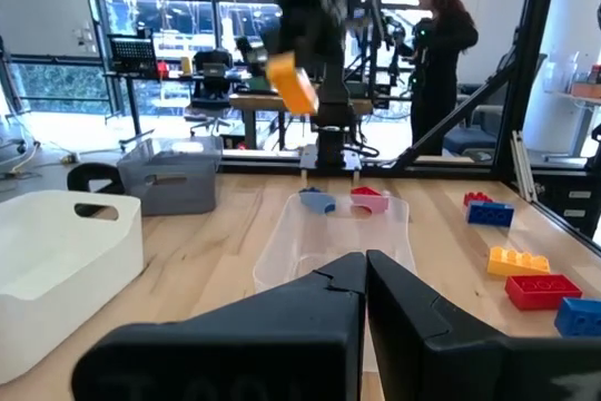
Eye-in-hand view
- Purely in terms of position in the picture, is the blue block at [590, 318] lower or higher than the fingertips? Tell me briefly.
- In the picture, the blue block at [590, 318] appears lower than the fingertips.
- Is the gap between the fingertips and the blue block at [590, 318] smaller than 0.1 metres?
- Nope.
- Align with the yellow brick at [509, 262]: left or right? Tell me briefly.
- Right, that's it.
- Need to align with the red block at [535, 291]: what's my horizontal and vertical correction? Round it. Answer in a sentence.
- Translate 0.20 metres right and 0.16 metres down.
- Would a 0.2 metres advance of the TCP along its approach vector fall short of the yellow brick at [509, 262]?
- Yep.
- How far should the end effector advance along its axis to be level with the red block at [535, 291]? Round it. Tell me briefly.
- Around 0.22 metres forward.
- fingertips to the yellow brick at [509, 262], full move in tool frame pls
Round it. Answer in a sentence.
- Go 0.20 metres right, 0.16 metres down and 0.29 metres forward.
